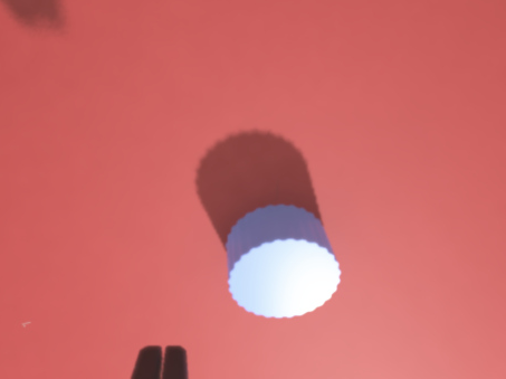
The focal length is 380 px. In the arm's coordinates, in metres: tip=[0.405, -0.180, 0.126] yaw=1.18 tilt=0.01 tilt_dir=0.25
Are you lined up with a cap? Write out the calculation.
Cap: at (280, 262)
Going straight down, the gripper lands at: (176, 235)
Gap right in the image: about 0.035 m
Gap up in the image: about 0.005 m (as if seen from straight overhead; perspective puts the point's pixel below the landing spot)
Image right, in the arm's axes = (cos(yaw), sin(yaw)) = (cos(1.18), sin(1.18)) = (0.381, 0.925)
Image up, in the arm's axes = (-sin(yaw), cos(yaw)) = (-0.925, 0.381)
Move = gap right * image right + gap up * image up = 0.035 * (0.381, 0.925) + 0.005 * (-0.925, 0.381) = (0.009, 0.034) m
Goal = tip + move = (0.405, -0.180) + (0.009, 0.034) = (0.414, -0.146) m
Length of the move = sqrt(0.009^2 + 0.034^2) = 0.035 m
Lined up (within 0.02 m)? 0.035 >= 0.02, so no
